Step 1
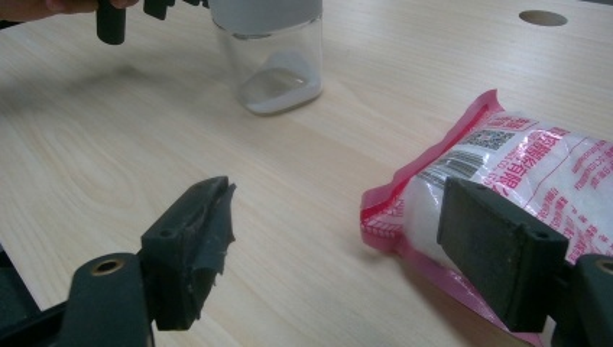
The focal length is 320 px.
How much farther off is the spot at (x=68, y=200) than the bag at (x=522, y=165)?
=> 6 centimetres
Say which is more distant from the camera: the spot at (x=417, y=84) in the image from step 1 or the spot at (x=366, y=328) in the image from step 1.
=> The spot at (x=417, y=84) in the image from step 1
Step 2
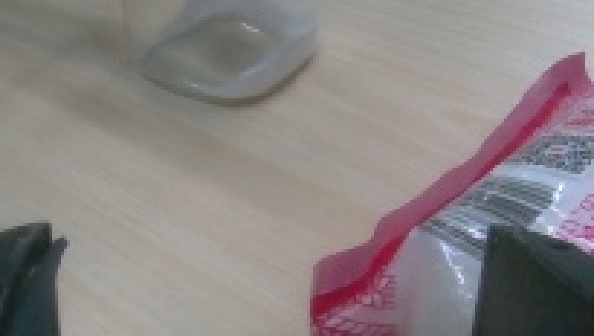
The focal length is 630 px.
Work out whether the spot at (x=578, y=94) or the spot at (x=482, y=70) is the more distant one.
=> The spot at (x=482, y=70)
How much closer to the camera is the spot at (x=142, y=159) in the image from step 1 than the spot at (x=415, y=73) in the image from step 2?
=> 5 centimetres
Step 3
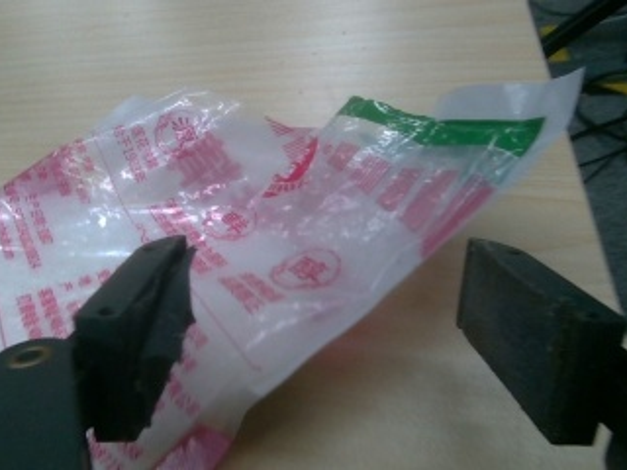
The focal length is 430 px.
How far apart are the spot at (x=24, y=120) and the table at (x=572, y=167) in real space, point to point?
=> 29 centimetres
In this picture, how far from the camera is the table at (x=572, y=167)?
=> 17 centimetres
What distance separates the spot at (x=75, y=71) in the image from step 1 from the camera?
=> 33 centimetres
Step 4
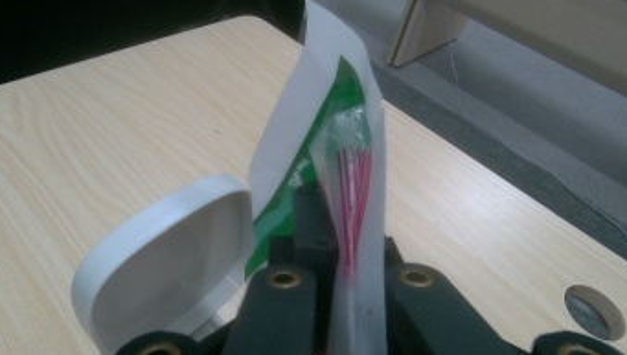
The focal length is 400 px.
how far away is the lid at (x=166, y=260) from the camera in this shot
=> 14 centimetres
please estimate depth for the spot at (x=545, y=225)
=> 41 centimetres
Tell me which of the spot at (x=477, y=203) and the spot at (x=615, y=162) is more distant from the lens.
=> The spot at (x=615, y=162)
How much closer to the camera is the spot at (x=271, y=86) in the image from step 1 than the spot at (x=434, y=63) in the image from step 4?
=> 169 centimetres
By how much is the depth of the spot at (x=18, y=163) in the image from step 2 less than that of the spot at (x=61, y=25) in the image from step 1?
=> 20 centimetres
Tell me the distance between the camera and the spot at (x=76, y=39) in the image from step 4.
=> 83 centimetres
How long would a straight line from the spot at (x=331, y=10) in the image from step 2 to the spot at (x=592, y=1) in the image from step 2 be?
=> 12 centimetres
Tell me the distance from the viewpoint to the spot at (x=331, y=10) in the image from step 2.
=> 32 centimetres
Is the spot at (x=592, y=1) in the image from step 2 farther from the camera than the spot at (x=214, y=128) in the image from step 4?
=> No
